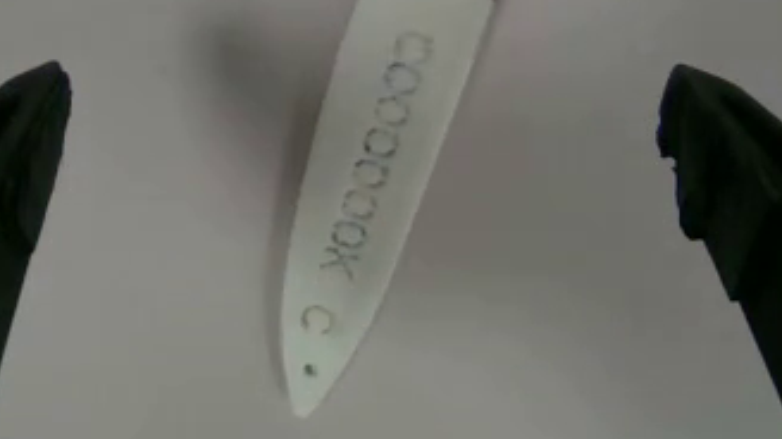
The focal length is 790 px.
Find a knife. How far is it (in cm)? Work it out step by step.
Position in the image: (411, 36)
Edges: (351, 18), (474, 58)
Size in pixels = sqrt((474 - 351)^2 + (58 - 18)^2) = 129 px
Physical size ≈ 2.7 cm
Distance from the camera = focal length * physical size / size in pixels = 790 * 2.7 / 129 = 16.5 cm
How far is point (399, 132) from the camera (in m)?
0.167
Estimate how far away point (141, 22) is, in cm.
16.4
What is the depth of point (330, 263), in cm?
17.1
